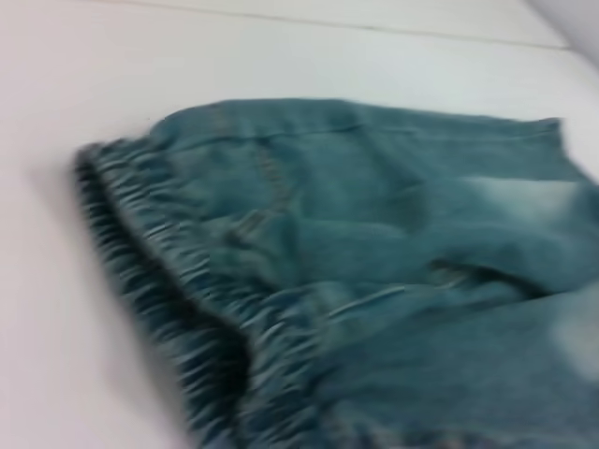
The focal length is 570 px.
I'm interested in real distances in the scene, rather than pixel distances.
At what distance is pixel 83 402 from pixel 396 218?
21.1 centimetres

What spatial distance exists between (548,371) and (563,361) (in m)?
0.02

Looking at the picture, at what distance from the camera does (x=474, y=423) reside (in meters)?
0.30

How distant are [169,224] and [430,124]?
0.29 m

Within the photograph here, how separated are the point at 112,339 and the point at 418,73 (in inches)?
16.64

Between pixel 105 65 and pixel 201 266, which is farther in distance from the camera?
pixel 105 65

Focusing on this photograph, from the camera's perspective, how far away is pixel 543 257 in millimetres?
385

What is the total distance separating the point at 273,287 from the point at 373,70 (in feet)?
1.01

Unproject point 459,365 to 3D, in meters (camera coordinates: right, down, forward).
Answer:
(0.092, 0.077, 0.319)

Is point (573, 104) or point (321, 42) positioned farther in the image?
point (573, 104)

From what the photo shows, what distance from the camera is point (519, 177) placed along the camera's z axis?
1.679 ft

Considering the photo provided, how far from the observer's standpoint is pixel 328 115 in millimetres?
411

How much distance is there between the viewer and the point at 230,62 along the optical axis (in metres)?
0.42

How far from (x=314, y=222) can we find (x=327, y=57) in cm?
23.8

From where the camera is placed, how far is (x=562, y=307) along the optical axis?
386 millimetres

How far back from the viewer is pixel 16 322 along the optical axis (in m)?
0.23

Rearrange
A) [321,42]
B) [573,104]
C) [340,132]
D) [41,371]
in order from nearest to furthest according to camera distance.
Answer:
[41,371] → [340,132] → [321,42] → [573,104]

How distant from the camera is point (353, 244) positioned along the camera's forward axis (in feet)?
1.01

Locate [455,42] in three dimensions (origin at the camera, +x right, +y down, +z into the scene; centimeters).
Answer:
(18.6, -21.3, 66.0)

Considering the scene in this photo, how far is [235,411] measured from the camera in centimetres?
24.1

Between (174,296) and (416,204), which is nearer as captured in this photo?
(174,296)

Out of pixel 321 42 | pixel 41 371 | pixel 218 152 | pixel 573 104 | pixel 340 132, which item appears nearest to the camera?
pixel 41 371

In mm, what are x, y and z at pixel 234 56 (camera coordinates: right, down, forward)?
(-44, -128, 429)
